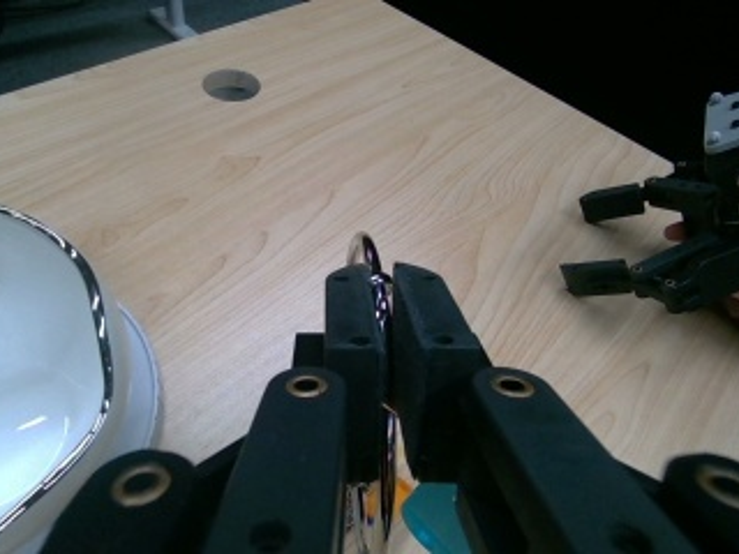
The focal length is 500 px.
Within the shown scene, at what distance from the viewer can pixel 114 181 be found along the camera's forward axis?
0.332 meters

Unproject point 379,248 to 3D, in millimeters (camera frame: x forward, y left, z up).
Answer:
(341, -6, 19)

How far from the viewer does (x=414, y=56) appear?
51.0cm

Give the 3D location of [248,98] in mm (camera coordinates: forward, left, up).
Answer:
(417, 103, 152)

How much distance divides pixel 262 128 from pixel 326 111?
0.200 ft

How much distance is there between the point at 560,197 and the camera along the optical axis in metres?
0.411

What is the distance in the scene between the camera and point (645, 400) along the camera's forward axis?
12.11 inches

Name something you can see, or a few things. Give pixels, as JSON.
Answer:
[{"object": "thin metal ring", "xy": [368, 255]}]

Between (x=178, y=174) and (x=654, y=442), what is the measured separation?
342 millimetres

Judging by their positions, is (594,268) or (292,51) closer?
(594,268)

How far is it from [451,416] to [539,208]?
34.6 centimetres

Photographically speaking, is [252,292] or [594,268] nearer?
[252,292]

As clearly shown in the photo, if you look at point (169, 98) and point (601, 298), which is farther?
point (169, 98)

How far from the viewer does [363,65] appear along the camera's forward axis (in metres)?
0.481

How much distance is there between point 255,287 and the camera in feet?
0.987

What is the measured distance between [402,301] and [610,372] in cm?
26.5

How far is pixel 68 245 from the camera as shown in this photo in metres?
0.184

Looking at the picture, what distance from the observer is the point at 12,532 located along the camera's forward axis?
148mm
